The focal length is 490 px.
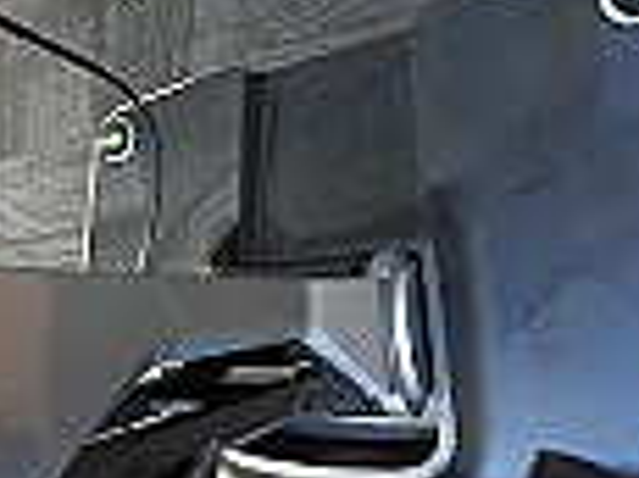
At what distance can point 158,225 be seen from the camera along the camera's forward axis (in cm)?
54.0

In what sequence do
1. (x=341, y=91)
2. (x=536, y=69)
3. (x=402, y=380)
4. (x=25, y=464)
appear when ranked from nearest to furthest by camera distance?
(x=25, y=464), (x=402, y=380), (x=536, y=69), (x=341, y=91)

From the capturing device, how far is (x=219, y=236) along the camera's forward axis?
19.70 inches

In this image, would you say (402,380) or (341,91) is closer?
(402,380)

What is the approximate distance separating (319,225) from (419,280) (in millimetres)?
145

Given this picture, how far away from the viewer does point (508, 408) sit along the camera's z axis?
0.362 meters

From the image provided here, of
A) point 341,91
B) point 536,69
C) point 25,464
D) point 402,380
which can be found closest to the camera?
point 25,464

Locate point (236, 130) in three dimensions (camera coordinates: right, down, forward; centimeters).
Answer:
(-9.1, -11.8, 52.2)

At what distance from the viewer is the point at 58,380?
11.8 cm

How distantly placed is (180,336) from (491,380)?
28.2 cm

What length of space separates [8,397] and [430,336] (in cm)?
29.9

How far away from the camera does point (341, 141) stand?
0.504 m

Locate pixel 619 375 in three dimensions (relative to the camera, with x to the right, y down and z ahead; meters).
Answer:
(0.203, 0.092, 0.340)

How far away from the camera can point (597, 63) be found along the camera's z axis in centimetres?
38.7

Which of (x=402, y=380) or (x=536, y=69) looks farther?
(x=536, y=69)

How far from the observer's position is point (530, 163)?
0.392 meters

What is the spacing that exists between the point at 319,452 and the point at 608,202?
303mm

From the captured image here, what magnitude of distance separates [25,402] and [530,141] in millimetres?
389

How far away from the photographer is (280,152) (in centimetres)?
53.3

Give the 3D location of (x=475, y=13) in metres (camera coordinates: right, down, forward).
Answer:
(0.138, -0.201, 0.438)

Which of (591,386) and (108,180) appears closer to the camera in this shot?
(591,386)

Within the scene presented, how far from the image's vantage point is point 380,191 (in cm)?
46.7

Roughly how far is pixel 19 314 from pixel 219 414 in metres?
0.107
